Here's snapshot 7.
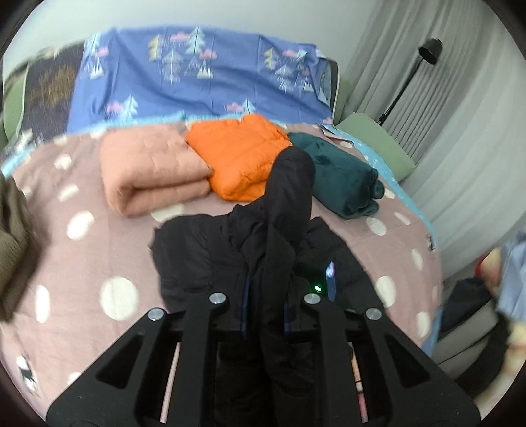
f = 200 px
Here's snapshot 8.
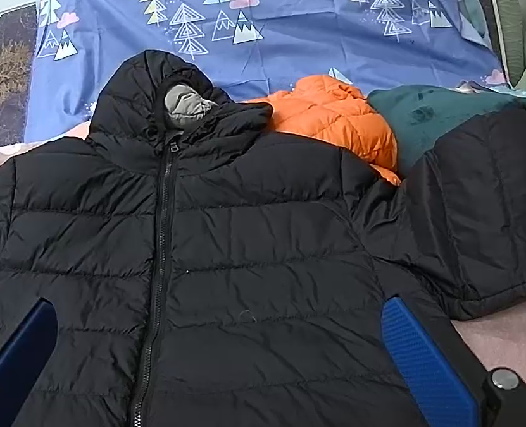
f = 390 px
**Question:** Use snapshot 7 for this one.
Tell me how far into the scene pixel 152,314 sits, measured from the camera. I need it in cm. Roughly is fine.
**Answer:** approx. 6 cm

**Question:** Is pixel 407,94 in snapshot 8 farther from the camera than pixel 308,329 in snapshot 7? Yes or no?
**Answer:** yes

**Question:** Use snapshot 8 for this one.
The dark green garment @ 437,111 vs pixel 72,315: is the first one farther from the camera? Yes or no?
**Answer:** yes

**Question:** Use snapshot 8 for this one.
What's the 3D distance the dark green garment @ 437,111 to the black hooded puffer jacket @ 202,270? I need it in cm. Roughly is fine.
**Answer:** approx. 30 cm

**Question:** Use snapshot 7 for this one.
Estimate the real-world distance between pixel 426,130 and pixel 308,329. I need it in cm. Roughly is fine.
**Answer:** approx. 130 cm

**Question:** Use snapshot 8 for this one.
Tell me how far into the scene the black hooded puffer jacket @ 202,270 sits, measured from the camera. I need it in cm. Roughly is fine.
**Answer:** approx. 35 cm

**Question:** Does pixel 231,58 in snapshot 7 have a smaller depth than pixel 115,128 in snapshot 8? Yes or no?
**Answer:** no

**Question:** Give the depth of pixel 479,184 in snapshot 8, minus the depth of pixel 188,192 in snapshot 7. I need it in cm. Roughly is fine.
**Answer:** -9 cm

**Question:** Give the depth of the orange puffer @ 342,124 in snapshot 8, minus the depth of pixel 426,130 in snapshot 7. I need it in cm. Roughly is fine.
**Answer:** -38 cm

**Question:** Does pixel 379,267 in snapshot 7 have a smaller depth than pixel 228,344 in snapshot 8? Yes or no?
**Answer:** no

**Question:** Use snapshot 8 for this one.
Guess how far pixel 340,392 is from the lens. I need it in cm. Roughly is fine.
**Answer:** approx. 22 cm

